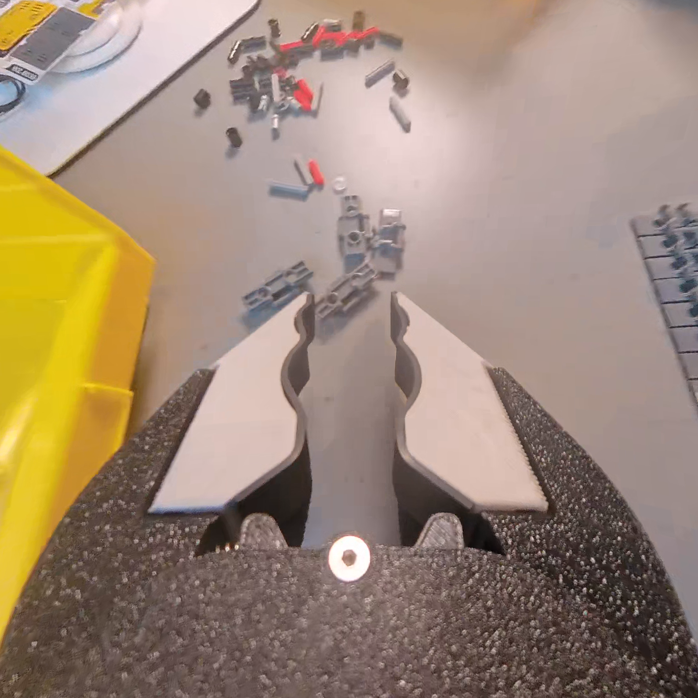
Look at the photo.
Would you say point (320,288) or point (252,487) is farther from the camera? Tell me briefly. Point (320,288), I'd say.
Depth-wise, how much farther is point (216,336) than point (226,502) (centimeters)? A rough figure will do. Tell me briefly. 12 cm, approximately.
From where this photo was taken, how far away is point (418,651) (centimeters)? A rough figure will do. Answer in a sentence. Point (418,651) sits about 4 cm away.
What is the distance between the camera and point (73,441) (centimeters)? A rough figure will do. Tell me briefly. Close to 13 cm.
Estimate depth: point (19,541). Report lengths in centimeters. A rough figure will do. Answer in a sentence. It's roughly 12 cm from the lens.
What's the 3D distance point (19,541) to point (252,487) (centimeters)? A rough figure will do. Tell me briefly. Approximately 10 cm.
